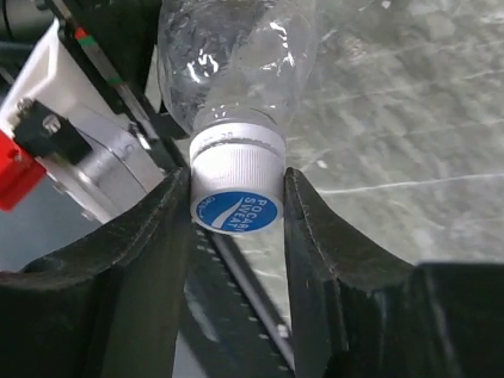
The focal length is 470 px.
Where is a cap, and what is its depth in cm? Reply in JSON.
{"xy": [235, 185], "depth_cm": 13.0}
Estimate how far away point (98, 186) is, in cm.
15.6
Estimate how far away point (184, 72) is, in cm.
16.7
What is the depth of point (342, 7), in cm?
36.7
